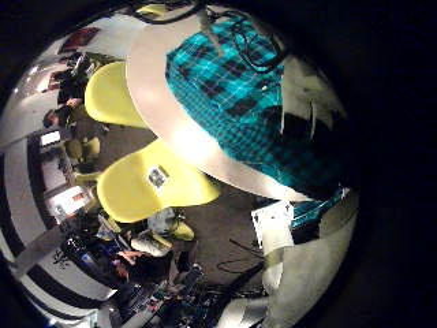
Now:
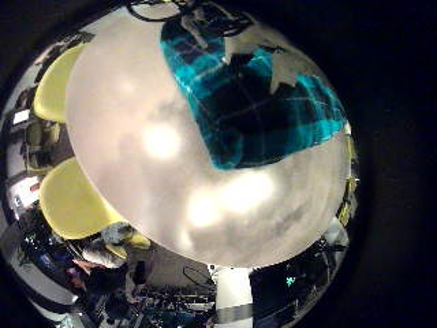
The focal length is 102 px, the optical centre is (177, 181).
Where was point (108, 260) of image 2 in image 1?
[155, 248]
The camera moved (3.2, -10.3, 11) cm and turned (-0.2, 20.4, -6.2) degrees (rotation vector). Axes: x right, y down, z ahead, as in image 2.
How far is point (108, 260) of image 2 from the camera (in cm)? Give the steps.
In image 1: (155, 248)
Lens distortion: too large to triangulate
Depth by eye ≈ 73.5 cm
